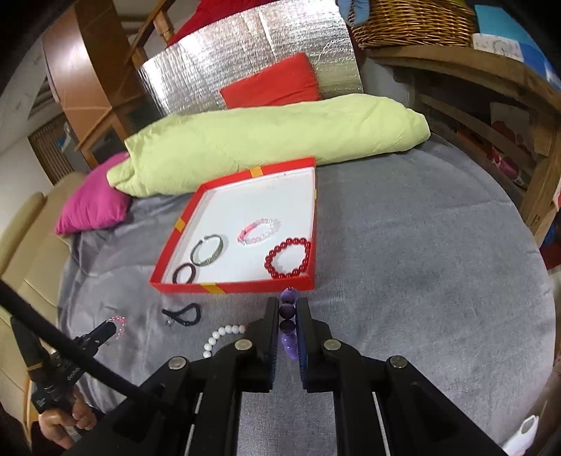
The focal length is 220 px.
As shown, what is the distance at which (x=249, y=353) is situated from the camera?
0.07 metres

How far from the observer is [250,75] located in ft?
2.39

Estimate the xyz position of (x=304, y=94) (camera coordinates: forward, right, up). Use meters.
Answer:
(0.693, 0.080, 0.602)

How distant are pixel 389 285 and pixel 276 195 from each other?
250 mm

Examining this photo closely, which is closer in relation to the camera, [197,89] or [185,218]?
[185,218]

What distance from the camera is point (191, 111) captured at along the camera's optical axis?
85.1 centimetres

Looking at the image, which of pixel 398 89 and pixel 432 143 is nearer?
pixel 432 143

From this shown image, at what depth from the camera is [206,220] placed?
1.320 ft

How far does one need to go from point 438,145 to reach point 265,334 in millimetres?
508

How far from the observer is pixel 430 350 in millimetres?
155

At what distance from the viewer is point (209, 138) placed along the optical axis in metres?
0.40

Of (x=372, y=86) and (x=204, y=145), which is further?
(x=372, y=86)

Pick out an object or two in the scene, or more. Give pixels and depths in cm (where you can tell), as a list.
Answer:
- silver foil panel [245,67]: 69.6 cm
- silver bangle [208,250]
- dark hair tie [184,274]
- purple bead bracelet [288,312]
- red bead bracelet [288,258]
- red cushion [272,84]: 70.3 cm

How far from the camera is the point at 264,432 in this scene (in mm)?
152

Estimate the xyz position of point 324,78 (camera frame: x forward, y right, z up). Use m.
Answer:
(0.703, 0.170, 0.725)

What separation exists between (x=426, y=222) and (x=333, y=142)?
0.726 feet

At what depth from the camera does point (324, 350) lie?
71 millimetres

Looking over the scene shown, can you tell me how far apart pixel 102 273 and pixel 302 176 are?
604mm
